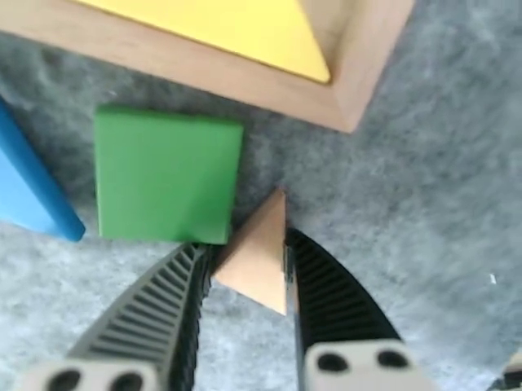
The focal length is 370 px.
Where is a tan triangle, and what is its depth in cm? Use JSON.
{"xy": [254, 269], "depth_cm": 11.7}
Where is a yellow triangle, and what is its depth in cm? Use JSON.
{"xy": [237, 29], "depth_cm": 8.3}
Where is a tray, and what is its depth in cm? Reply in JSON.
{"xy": [360, 72], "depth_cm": 9.1}
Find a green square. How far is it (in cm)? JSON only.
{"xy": [166, 175], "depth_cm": 9.8}
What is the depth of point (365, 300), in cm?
9.1
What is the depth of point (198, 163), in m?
0.10
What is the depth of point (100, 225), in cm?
10.3
